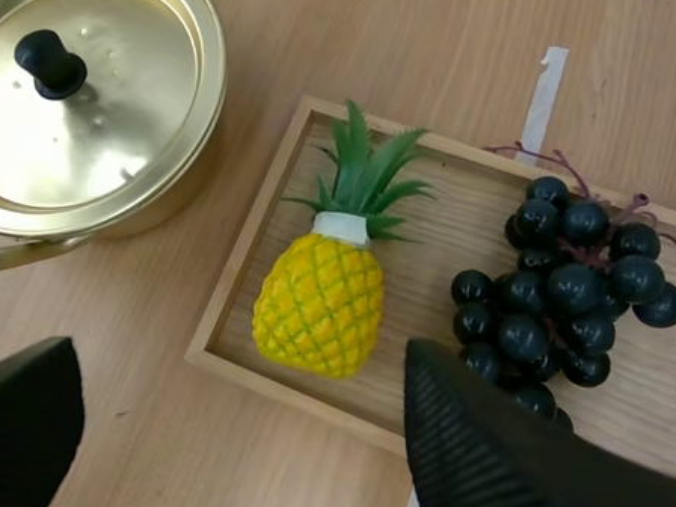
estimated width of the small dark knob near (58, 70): 2.1 cm
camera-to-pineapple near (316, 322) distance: 25.4 cm
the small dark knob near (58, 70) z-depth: 28.1 cm
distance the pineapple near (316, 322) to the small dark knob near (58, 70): 17.2 cm
